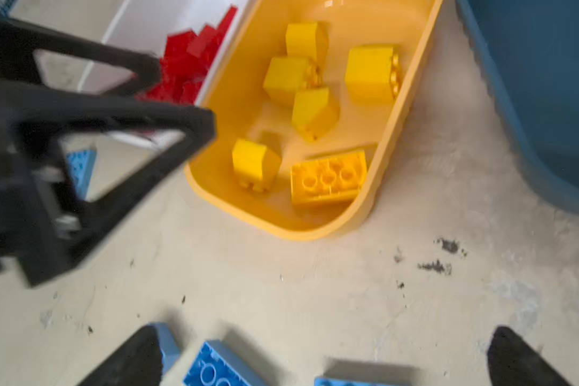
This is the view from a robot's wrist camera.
Does the blue brick at (221, 382) sit sideways between the yellow brick at (314, 112) and the image's right edge?
(A) no
(B) yes
Answer: (A) no
Copying the photo's arrangement of the blue brick at (221, 382) and the yellow brick at (314, 112) onto a shelf, which side would the yellow brick at (314, 112) occupy, right or left?
(A) right
(B) left
Answer: (A) right
